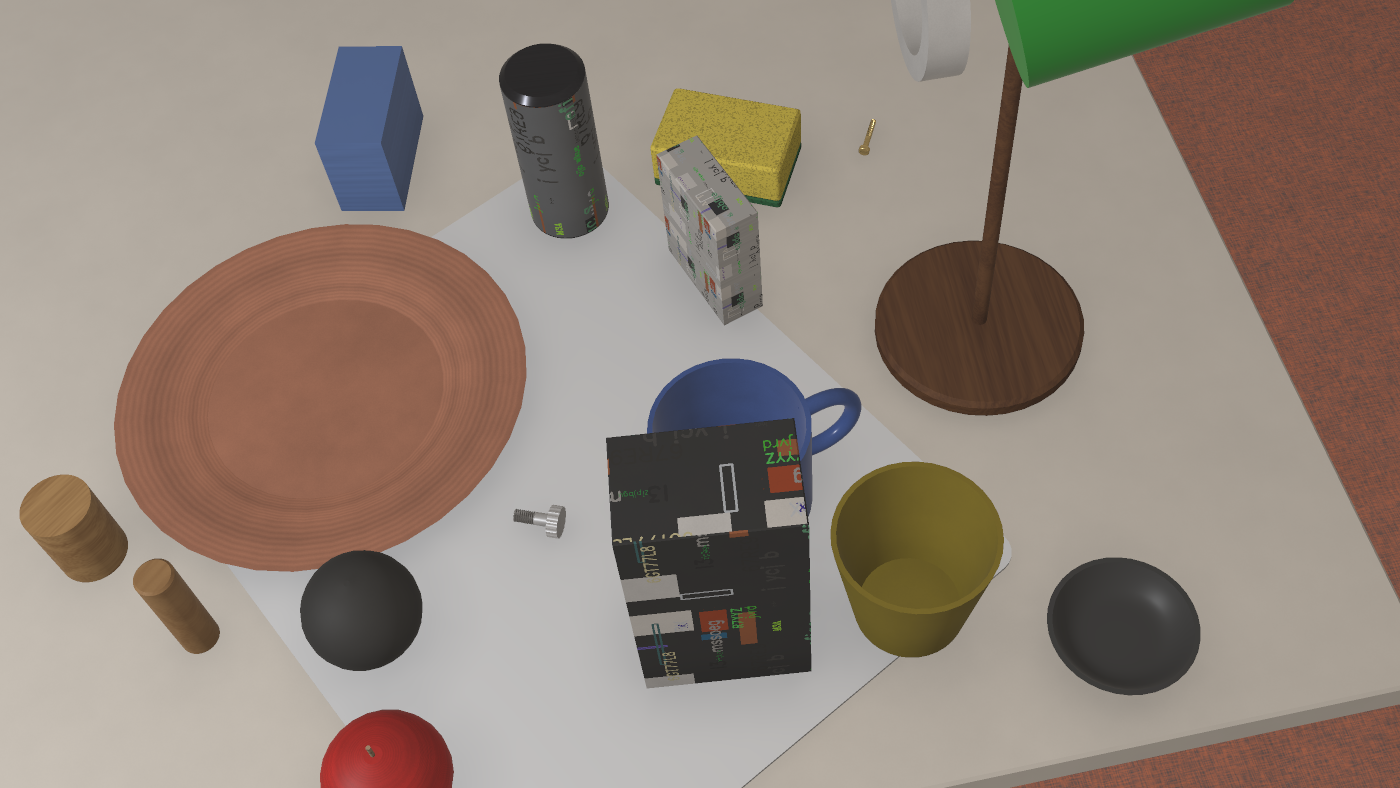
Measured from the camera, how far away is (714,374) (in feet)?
2.955

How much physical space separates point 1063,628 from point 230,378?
53.7cm

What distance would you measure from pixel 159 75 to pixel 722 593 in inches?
25.90

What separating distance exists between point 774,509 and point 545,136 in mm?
339

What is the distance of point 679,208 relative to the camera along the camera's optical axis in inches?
38.14

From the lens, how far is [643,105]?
3.659 feet

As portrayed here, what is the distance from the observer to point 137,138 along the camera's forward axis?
3.708ft

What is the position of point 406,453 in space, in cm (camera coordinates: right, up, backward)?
(-18.0, -3.7, -96.0)

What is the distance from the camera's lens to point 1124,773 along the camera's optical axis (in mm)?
1641

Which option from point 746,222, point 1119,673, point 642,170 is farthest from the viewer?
point 642,170

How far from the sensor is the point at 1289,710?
84.2 cm

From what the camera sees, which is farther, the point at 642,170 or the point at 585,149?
the point at 642,170

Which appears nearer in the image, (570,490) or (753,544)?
(753,544)

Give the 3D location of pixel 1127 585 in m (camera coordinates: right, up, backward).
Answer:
(0.240, -0.107, -0.879)

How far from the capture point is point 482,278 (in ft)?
3.337

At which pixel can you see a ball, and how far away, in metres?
(361, 610), 0.839 metres

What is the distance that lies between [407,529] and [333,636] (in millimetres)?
97

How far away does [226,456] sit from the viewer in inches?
38.11
